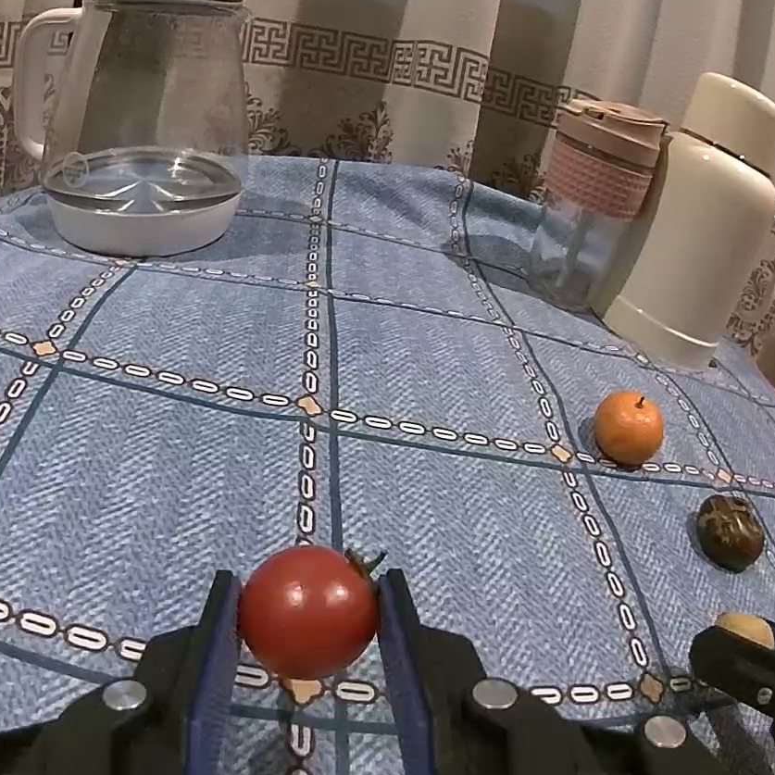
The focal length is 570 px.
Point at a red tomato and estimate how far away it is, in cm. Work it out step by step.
Pixel: (309, 613)
Endpoints: (253, 654), (364, 567)
Size in the image = √((364 − 253)² + (654 − 567)²) = 141 px
Actual size ≈ 3.0 cm
Depth = focal length × actual size / size in the image = 570 × 3.0 / 141 = 12.1 cm
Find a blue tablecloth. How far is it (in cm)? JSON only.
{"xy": [129, 460], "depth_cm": 20.8}
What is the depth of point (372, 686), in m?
0.157
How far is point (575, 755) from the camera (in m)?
0.064
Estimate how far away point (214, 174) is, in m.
0.397
